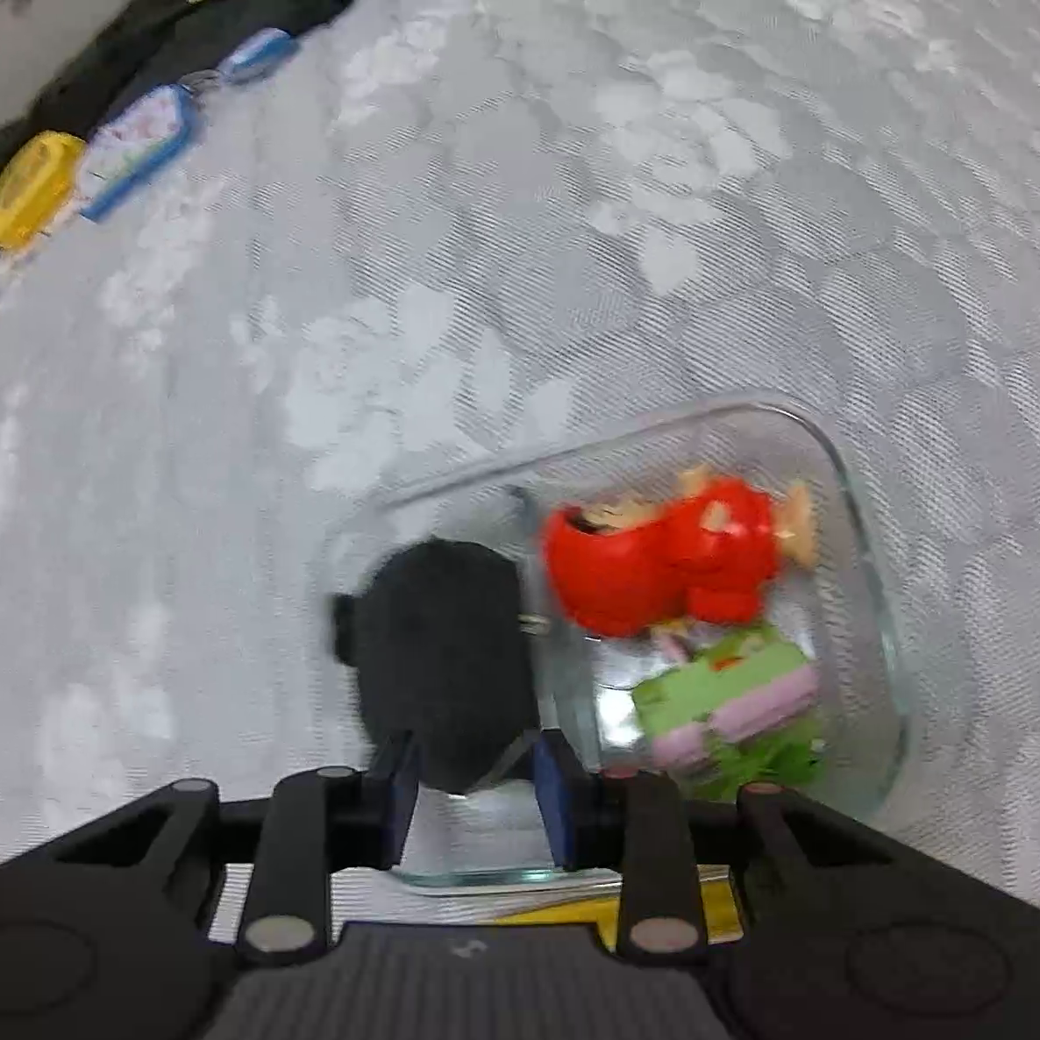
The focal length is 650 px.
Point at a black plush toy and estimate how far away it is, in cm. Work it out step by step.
Pixel: (445, 650)
Edge pixels: (418, 543), (454, 794)
Size in the image = sqrt((454 - 418)**2 + (794 - 543)**2) = 254 px
Real size ~ 8.2 cm
Depth = focal length * real size / size in the image = 650 * 8.2 / 254 = 21.0 cm
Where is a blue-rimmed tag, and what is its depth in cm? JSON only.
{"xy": [138, 150], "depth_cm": 44.5}
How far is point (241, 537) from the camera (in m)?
0.31
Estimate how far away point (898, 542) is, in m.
0.20
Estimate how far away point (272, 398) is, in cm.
32.6
